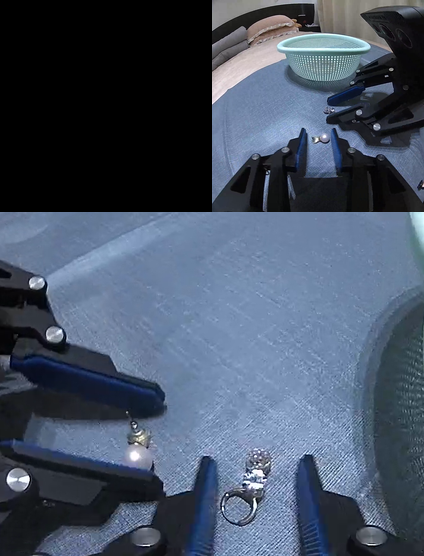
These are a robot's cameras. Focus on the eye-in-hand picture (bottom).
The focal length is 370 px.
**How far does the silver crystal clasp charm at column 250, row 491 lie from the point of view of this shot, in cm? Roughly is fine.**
roughly 13 centimetres

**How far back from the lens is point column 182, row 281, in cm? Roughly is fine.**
roughly 21 centimetres

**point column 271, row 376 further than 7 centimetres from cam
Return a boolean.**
true

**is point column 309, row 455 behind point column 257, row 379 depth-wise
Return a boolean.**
false

